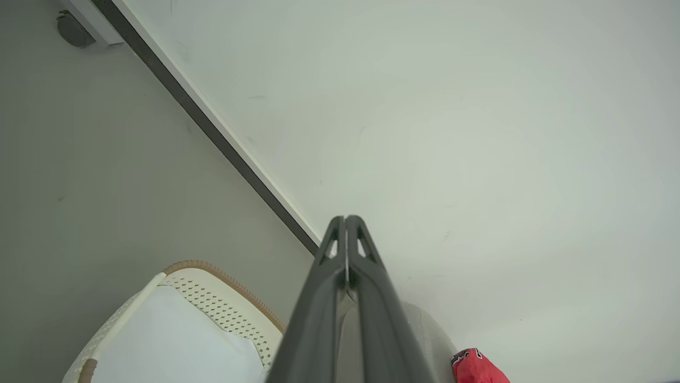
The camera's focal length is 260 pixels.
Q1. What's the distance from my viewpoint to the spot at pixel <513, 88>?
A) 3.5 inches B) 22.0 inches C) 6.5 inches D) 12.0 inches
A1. B) 22.0 inches

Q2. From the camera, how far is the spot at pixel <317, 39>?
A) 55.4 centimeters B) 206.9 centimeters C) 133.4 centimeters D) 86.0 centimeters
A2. A) 55.4 centimeters

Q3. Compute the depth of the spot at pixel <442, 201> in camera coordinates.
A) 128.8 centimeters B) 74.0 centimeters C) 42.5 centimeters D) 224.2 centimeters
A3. B) 74.0 centimeters

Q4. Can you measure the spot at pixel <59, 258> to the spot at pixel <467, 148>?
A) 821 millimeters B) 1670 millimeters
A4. A) 821 millimeters

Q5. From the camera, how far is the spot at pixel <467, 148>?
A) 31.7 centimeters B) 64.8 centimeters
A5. B) 64.8 centimeters

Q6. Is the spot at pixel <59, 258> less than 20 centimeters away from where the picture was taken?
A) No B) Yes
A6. A) No

